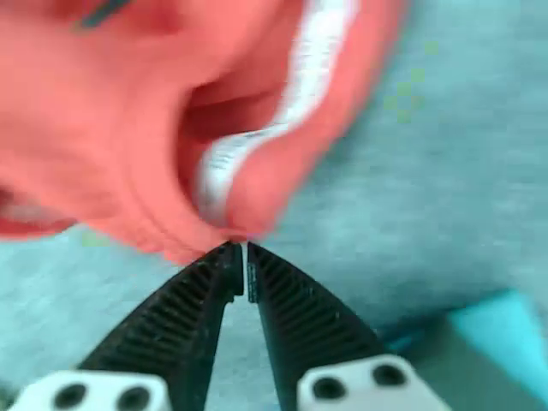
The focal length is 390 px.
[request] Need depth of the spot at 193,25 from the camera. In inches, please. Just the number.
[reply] 5.2
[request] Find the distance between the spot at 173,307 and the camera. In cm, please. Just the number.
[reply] 9.8
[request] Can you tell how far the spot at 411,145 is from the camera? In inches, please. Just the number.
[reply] 6.3
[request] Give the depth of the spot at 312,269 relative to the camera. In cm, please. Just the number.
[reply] 18.3
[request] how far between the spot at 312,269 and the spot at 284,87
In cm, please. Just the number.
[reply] 8.7
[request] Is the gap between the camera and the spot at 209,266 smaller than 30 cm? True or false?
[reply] True.
